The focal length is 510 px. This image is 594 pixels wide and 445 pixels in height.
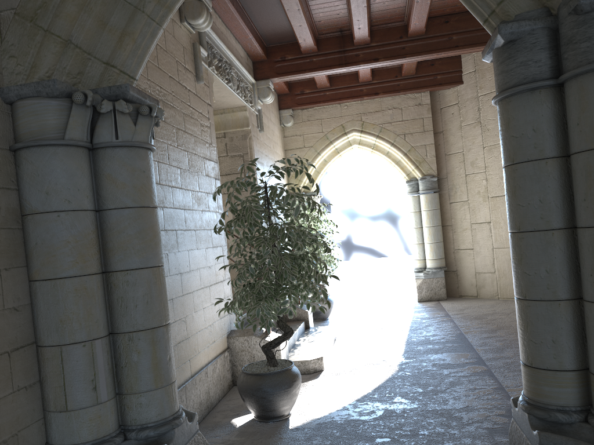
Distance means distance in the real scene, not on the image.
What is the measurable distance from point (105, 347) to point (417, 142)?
614 cm

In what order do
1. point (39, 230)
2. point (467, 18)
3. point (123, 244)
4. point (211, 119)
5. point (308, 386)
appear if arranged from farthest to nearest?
point (467, 18), point (211, 119), point (308, 386), point (123, 244), point (39, 230)

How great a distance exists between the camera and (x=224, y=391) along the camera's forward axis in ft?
12.4

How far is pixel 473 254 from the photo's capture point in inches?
280

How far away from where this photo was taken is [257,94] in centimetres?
590

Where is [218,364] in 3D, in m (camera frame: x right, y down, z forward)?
(-0.56, 0.85, 3.71)

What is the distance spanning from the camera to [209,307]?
3.68 meters

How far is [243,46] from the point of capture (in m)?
5.41

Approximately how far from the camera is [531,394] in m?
1.78

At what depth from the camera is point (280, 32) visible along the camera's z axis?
5.52 meters

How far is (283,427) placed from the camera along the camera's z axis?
302 cm

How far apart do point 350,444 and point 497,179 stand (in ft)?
16.5

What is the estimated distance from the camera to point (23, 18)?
1790mm

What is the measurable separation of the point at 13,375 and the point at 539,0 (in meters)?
2.12

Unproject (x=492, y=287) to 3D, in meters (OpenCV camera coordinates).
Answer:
(2.63, 0.55, 6.91)

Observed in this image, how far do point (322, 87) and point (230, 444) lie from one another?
555 cm

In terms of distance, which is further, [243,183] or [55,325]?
[243,183]

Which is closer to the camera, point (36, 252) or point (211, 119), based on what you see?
point (36, 252)

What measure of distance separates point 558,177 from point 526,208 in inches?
5.4

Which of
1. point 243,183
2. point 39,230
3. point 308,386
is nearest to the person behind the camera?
point 39,230

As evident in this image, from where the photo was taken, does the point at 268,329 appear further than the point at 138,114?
Yes

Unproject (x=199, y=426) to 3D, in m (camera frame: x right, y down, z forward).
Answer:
(-0.61, 1.12, 3.20)

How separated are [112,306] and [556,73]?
5.69 feet
